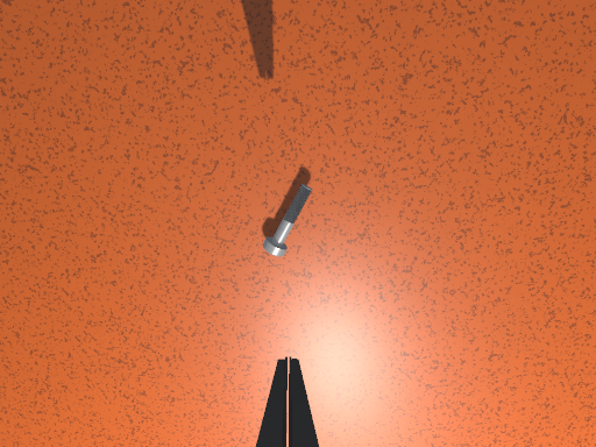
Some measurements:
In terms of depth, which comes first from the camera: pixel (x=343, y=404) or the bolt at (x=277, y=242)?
bolt at (x=277, y=242)
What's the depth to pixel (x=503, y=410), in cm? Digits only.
27.9
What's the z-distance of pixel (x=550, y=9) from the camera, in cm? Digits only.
19.8
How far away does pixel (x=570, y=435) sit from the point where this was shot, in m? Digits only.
0.283
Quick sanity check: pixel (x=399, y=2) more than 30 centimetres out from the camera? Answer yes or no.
No
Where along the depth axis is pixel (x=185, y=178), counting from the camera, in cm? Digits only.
23.6
